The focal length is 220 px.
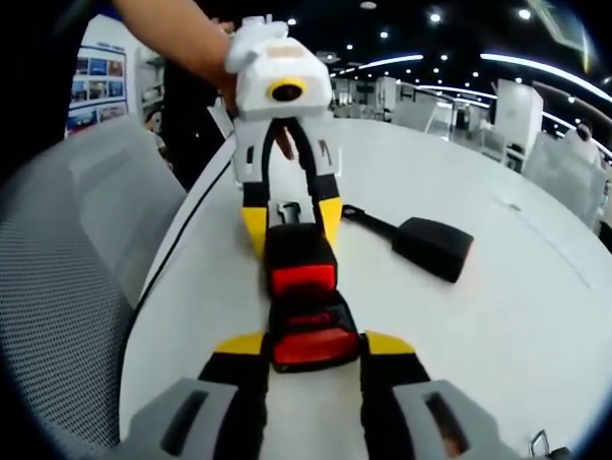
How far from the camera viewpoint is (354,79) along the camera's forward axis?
16.892 ft

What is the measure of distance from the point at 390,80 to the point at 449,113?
1.943m

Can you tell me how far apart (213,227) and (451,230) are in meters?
0.257

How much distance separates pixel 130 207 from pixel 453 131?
645.2cm

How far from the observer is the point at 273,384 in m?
0.099

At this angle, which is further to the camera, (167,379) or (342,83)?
(342,83)

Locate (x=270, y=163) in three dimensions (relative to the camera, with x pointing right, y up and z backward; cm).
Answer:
(-7.7, 14.4, -44.7)

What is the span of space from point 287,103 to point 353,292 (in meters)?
0.155

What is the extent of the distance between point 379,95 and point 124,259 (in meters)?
6.818

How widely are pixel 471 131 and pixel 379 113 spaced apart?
264.7cm

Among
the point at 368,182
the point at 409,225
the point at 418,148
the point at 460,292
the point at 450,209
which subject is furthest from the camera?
the point at 418,148

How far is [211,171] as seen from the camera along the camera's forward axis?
44.8 cm

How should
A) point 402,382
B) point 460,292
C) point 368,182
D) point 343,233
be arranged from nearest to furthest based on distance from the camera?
1. point 402,382
2. point 460,292
3. point 343,233
4. point 368,182

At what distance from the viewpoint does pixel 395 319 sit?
132 millimetres

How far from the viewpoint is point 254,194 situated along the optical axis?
0.175 metres

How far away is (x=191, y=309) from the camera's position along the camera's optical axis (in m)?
0.143

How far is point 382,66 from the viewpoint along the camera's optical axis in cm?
467.6

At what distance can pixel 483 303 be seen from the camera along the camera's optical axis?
12.9cm

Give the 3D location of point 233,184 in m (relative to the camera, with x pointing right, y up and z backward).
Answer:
(-0.126, 0.081, -0.357)

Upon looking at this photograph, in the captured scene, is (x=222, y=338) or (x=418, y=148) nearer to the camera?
(x=222, y=338)

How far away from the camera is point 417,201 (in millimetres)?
283

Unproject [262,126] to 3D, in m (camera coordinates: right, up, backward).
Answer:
(-0.039, 0.092, -0.172)

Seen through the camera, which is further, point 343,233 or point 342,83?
point 342,83
